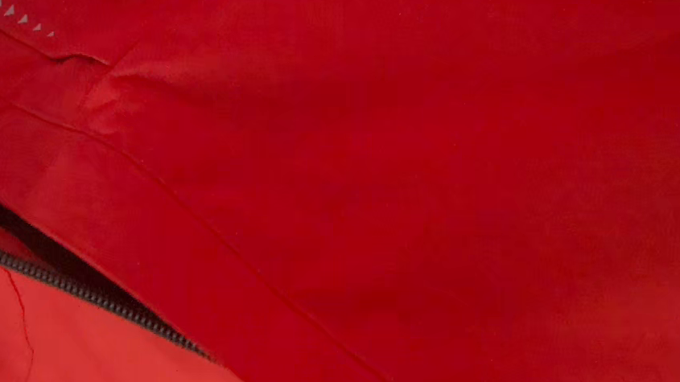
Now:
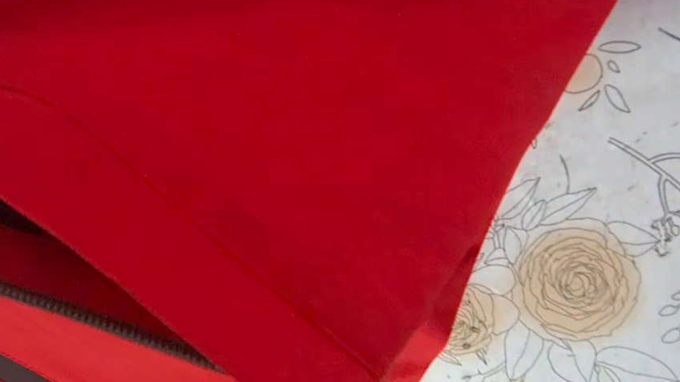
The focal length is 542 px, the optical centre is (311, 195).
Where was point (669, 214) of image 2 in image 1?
out of view
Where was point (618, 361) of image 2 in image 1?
out of view
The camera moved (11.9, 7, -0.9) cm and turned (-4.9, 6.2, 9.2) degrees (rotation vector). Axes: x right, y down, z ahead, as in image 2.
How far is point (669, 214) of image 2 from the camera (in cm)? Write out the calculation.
Match in image 1: out of view, so can't triangulate
Estimated depth: about 17.3 cm
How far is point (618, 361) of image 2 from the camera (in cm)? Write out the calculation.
Match in image 1: out of view, so can't triangulate
Estimated depth: about 18.6 cm
